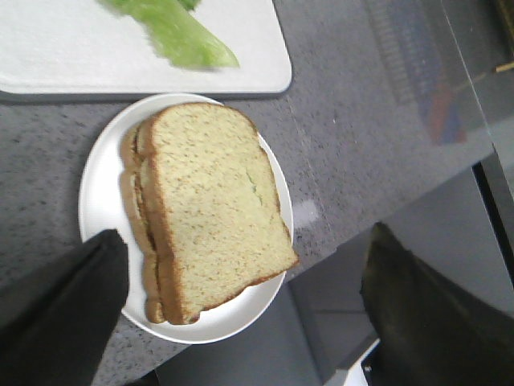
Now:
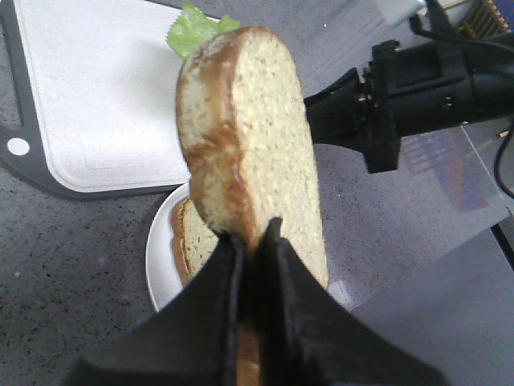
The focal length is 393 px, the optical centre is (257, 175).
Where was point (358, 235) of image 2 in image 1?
[350, 166]
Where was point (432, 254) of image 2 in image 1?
[420, 190]
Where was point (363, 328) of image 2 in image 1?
on the gripper
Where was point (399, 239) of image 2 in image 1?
[391, 172]
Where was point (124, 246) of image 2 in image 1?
[70, 169]
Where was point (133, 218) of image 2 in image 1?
[82, 132]
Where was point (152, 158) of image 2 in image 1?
[109, 54]
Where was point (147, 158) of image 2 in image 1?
[101, 52]
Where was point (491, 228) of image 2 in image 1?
[473, 168]
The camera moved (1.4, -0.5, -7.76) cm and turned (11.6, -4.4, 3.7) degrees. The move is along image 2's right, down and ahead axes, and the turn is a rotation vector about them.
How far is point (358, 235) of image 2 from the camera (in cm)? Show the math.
Match in image 1: (350, 166)
Lens distortion: small
Corrected for the turn = (350, 166) rotated by (-11.6, 4.4, -3.7) degrees = (386, 240)
Parallax in x = 386 − 358 = 28 px
Pixels from centre = 386 − 257 = 129 px
Depth = (focal length × move right − pixels from centre × move ahead) / parallax = (393 × 1.4 − 129 × (-7.76)) / 28 = (550.2 − (-1001.04)) / 28 = 1551.24 / 28 = 55.4 cm
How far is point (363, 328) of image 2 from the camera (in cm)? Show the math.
Match in image 1: it moves with the camera, so can't triangulate
Depth by eye ≈ 7.4 cm
